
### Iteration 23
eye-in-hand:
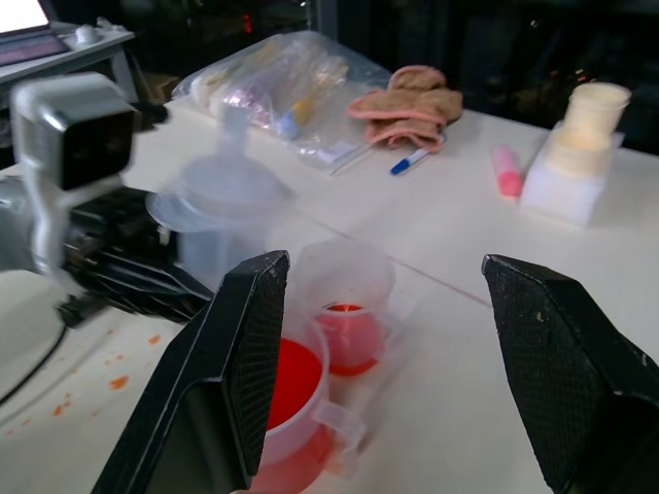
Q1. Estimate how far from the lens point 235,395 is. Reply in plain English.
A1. Maybe 0.062 m.


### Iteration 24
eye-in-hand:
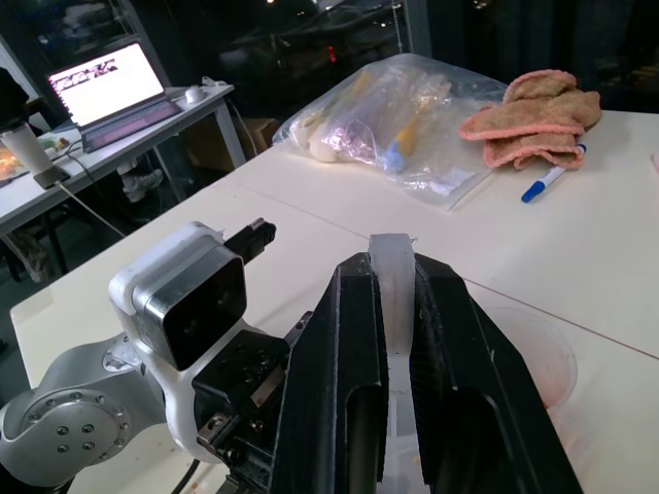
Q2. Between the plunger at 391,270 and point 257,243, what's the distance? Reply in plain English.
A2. Looks like 0.149 m.

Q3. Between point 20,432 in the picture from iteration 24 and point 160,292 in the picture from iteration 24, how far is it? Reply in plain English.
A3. ~0.137 m


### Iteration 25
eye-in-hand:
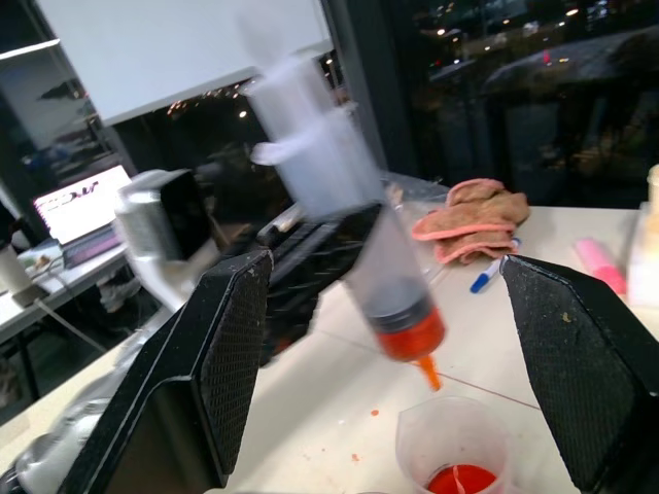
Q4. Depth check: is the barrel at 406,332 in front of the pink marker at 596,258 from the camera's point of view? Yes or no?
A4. yes

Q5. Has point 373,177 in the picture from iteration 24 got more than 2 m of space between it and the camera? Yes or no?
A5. no

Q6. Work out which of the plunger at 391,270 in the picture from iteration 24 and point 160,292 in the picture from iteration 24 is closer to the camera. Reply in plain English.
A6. That would be the plunger at 391,270 in the picture from iteration 24.


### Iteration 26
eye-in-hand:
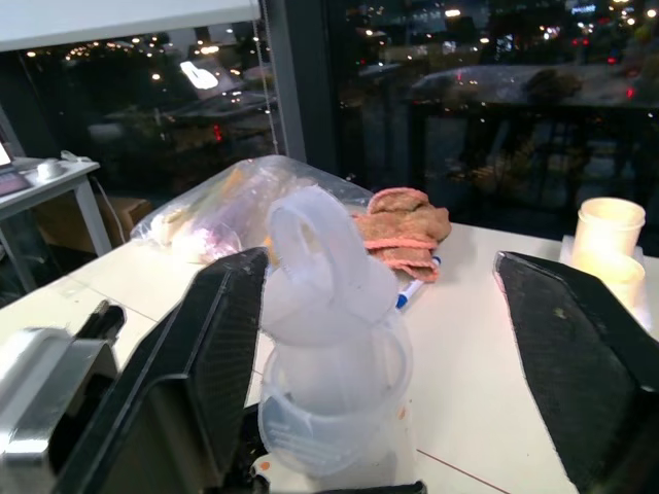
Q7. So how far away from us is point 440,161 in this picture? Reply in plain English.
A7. 1.016 m.

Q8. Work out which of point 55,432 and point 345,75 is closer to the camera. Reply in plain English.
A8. That's point 55,432.


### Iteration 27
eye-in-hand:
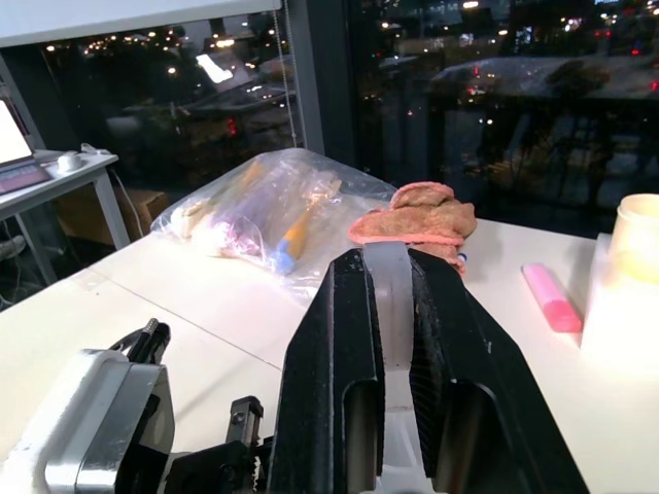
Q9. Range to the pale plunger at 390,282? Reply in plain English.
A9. Approximately 0.081 m.

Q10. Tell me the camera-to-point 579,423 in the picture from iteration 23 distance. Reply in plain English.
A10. Roughly 0.062 m.

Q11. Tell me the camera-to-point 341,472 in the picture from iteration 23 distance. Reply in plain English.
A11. Close to 0.274 m.


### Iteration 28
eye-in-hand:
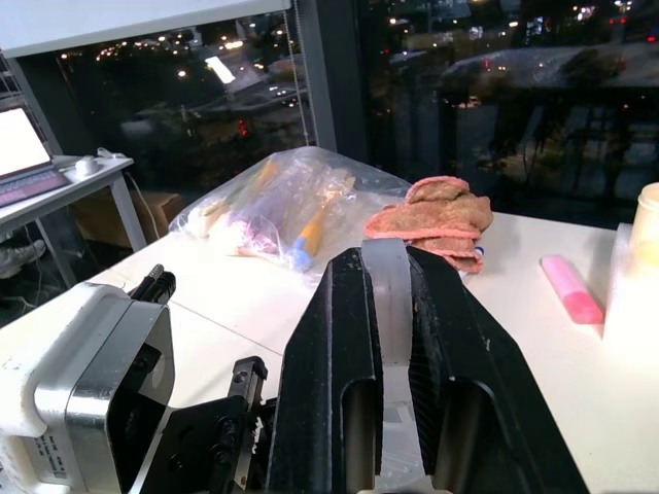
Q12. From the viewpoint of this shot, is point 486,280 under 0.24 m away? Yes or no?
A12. no

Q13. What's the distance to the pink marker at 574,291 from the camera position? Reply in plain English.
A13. Estimated at 0.437 m.

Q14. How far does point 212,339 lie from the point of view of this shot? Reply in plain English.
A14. It's about 0.487 m away.

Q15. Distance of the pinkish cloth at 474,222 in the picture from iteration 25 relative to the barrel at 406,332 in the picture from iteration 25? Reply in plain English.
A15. Roughly 0.449 m.

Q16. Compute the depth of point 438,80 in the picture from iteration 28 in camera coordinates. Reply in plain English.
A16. Roughly 0.967 m from the viewpoint.

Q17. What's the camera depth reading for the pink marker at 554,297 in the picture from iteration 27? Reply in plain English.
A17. The depth is 0.445 m.

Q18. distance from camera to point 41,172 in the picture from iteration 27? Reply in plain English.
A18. Around 1.198 m.

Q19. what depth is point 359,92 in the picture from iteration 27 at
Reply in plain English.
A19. That's 1.048 m.

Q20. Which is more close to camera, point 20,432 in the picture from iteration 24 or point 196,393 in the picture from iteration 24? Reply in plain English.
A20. point 196,393 in the picture from iteration 24

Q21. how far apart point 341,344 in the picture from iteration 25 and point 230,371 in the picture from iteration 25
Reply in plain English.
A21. They're about 0.479 m apart.

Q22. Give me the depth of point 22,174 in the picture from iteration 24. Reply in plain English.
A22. Roughly 1.245 m from the viewpoint.

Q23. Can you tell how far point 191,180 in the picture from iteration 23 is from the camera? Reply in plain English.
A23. That's 0.204 m.

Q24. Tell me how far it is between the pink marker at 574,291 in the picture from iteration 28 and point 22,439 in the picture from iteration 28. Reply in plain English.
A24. Straight line: 0.482 m.

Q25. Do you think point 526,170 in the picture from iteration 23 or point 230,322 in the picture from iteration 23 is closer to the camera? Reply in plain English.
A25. Point 230,322 in the picture from iteration 23 is nearer.

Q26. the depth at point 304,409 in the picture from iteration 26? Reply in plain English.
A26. I'd say 0.126 m.

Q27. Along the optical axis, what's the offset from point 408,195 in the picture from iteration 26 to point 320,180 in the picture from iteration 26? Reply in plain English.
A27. Just about 0.130 m.

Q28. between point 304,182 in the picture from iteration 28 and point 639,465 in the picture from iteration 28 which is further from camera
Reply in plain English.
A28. Point 304,182 in the picture from iteration 28 is further.

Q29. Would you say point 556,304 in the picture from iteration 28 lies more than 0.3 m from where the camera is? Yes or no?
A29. yes

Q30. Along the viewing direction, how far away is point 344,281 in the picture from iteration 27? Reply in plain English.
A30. It's 0.079 m away.

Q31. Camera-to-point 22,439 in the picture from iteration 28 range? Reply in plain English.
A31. Looks like 0.094 m.

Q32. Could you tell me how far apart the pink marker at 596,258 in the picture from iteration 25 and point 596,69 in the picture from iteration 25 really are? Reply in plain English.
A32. That's roughly 0.615 m.

